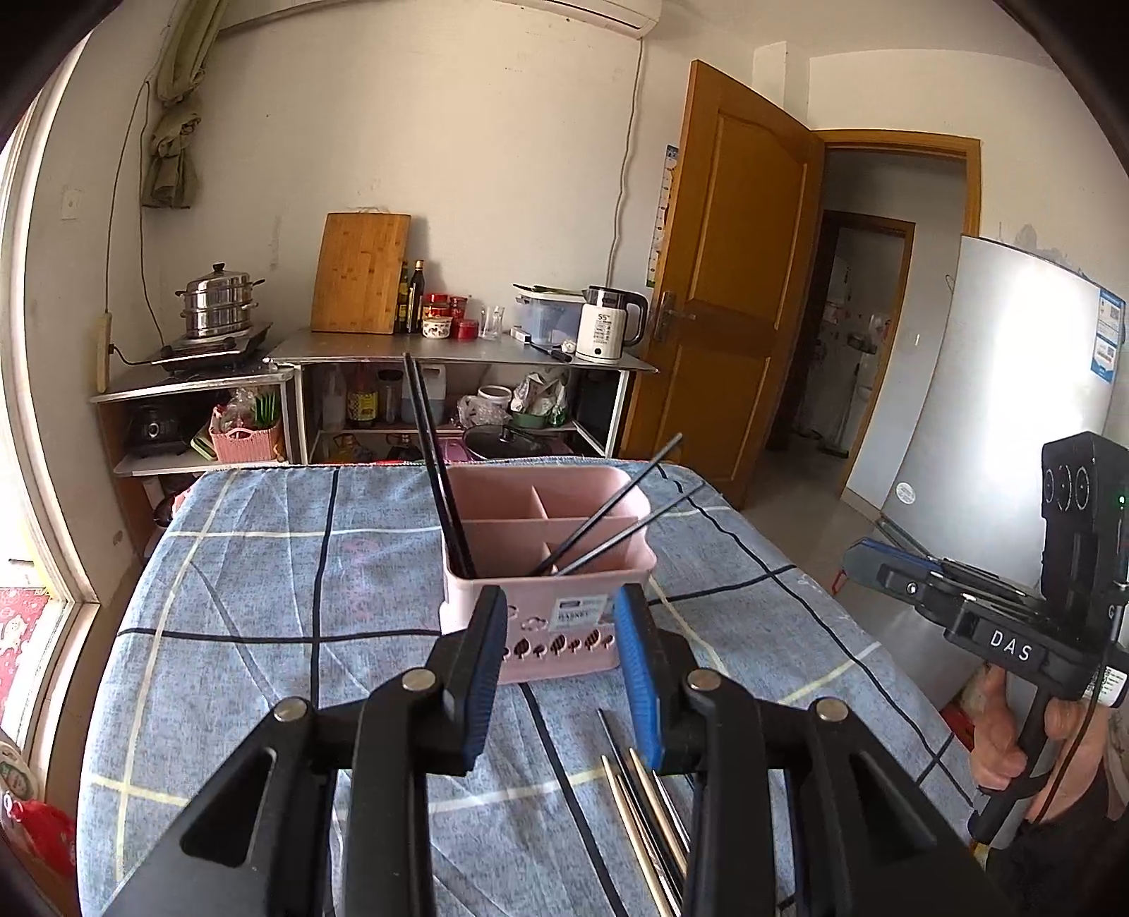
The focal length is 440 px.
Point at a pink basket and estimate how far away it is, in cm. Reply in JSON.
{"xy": [547, 645], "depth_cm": 30.4}
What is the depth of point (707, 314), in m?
1.45
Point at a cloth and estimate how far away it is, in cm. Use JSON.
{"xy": [264, 552], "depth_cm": 37.3}
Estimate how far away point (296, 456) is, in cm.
108.3
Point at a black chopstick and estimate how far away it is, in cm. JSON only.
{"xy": [586, 527], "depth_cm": 29.3}
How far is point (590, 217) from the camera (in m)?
1.46
